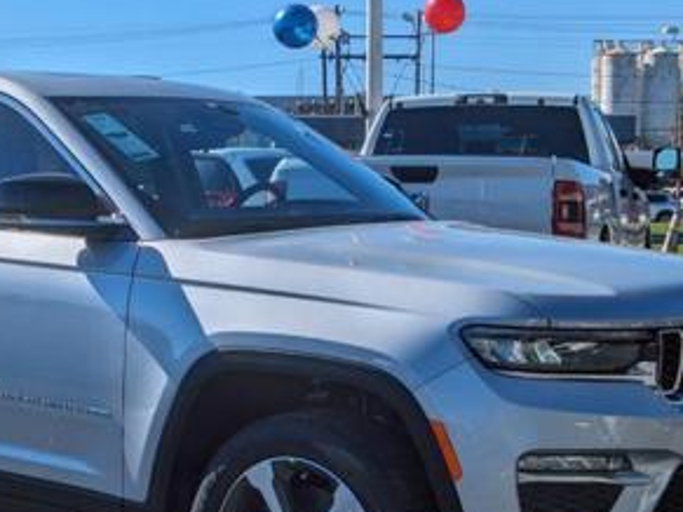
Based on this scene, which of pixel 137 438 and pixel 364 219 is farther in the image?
pixel 364 219

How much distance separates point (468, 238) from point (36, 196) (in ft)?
4.69

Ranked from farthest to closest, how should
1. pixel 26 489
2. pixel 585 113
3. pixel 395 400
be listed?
1. pixel 585 113
2. pixel 26 489
3. pixel 395 400

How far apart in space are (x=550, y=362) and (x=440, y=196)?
5.42m

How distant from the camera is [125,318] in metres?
4.23

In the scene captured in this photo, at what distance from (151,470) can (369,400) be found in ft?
2.32

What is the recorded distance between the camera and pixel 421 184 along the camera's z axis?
9.02 metres

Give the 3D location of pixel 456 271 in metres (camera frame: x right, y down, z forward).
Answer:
(0.32, 0.04, 4.02)

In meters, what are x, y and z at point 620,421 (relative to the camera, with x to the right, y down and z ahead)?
(0.72, 0.43, 3.76)

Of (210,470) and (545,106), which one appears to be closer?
(210,470)

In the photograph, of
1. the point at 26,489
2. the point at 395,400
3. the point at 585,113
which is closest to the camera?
the point at 395,400

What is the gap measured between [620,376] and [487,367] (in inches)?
14.4

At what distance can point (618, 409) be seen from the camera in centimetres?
377

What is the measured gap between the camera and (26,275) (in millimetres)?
4451

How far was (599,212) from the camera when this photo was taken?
9.46 metres

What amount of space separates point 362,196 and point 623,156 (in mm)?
7386

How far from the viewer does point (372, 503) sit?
3.85 m

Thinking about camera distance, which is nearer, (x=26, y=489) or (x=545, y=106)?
(x=26, y=489)

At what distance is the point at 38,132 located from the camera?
15.4 ft

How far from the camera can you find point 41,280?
441 centimetres

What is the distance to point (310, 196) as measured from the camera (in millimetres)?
5037

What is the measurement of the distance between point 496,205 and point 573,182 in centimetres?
49

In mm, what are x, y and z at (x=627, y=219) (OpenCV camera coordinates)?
(2152, -269, 11013)
